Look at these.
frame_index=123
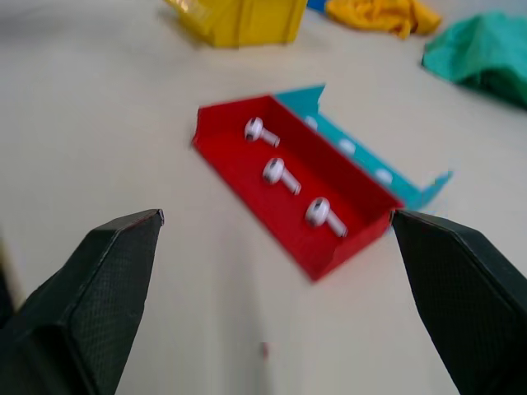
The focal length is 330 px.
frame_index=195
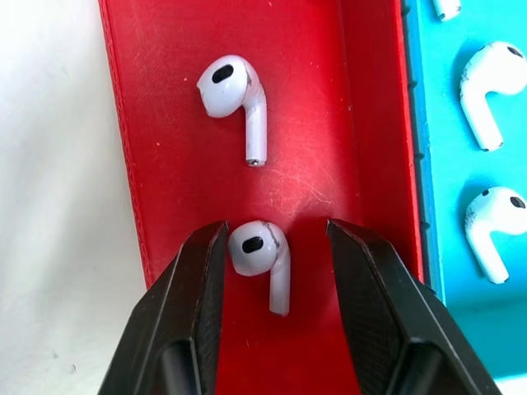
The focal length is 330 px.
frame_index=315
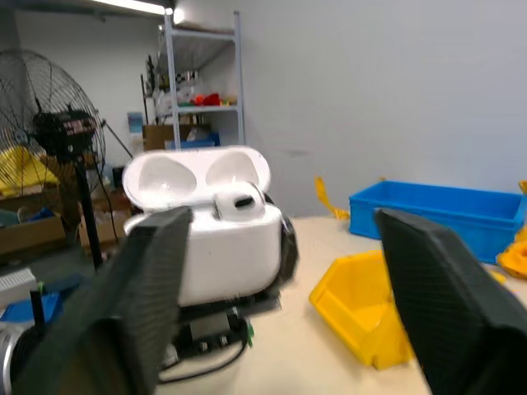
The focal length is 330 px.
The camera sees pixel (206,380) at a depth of 0.326 meters.
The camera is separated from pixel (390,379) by 0.319 meters.
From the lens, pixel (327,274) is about 0.413 meters away.
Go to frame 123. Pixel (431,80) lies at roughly 0.505 meters from the camera.
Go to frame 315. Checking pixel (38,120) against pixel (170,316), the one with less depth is pixel (170,316).
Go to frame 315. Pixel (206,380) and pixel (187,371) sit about 0.026 meters from each other.
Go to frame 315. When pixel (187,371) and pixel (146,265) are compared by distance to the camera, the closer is pixel (146,265).
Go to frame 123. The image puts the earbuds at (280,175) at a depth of 0.248 meters.
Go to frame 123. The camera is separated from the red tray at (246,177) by 0.250 meters.
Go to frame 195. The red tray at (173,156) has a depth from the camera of 0.100 meters.
